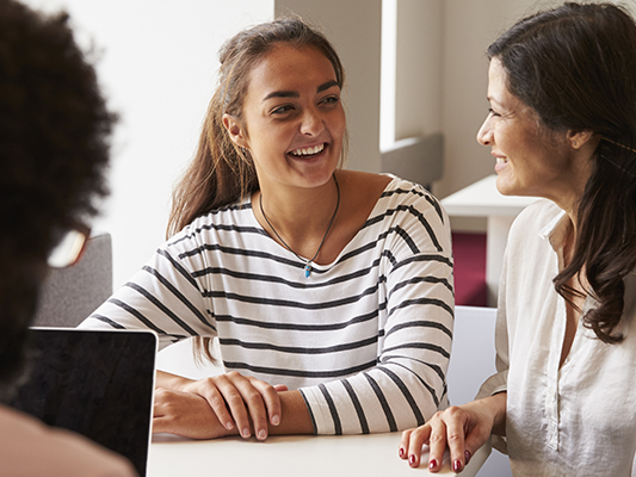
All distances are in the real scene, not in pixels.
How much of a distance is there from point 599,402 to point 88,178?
0.96 metres

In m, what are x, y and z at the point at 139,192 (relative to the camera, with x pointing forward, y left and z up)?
(2.48, 0.58, 0.15)

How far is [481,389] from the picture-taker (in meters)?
1.31

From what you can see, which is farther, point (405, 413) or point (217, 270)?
point (217, 270)

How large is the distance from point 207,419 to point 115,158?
0.70m

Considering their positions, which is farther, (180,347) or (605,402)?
(180,347)

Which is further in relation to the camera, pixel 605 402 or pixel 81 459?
pixel 605 402

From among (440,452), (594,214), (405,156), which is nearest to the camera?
(440,452)

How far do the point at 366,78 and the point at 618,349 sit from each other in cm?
198

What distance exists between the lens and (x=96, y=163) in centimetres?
36

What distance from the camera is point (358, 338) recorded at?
4.21ft

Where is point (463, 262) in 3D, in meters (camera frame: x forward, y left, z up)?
(4.54, -0.85, -0.14)

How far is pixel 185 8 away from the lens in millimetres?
2323

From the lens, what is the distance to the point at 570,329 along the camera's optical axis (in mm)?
1202

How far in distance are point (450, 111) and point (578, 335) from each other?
4.73 m

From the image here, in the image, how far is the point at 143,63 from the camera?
240 cm

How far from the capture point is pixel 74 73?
0.34 meters

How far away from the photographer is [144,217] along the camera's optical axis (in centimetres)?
250

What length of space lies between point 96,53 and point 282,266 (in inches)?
38.6

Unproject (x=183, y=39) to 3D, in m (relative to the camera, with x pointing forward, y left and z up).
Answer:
(2.35, 0.41, 0.60)

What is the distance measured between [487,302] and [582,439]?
2246mm

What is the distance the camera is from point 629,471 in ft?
3.66

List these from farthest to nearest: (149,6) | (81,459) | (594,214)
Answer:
(149,6) → (594,214) → (81,459)
